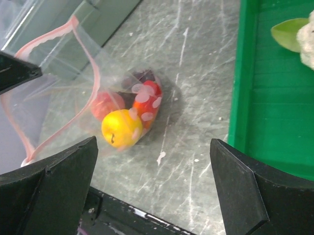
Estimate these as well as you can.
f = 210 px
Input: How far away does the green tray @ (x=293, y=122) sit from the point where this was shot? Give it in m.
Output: around 0.343 m
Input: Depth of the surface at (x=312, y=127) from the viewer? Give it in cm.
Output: around 32.8 cm
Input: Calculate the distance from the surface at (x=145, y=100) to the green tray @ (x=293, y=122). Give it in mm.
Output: around 276 mm
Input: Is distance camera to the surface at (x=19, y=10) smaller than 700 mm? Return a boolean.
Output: true
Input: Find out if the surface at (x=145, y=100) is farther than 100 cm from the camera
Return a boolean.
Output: false
